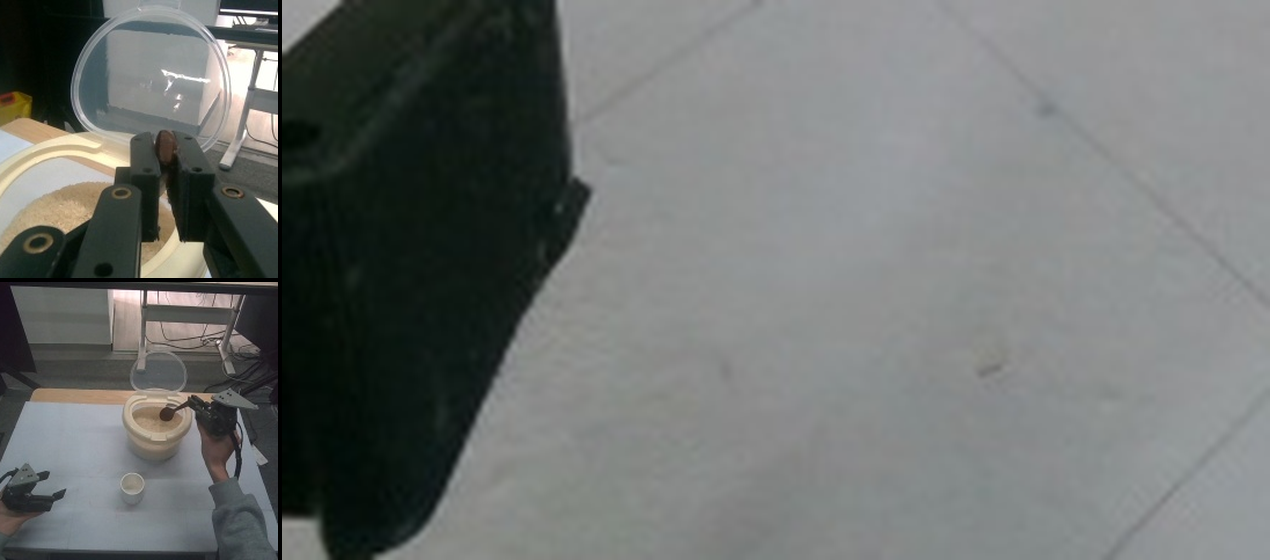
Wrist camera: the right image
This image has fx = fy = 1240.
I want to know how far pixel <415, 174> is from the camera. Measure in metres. 0.083 m
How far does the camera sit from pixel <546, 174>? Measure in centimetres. 10.5 cm
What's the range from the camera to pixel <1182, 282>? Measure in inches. 6.4 in
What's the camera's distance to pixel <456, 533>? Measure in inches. 6.1 in
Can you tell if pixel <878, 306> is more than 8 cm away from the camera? yep
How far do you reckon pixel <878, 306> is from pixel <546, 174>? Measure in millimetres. 67 mm
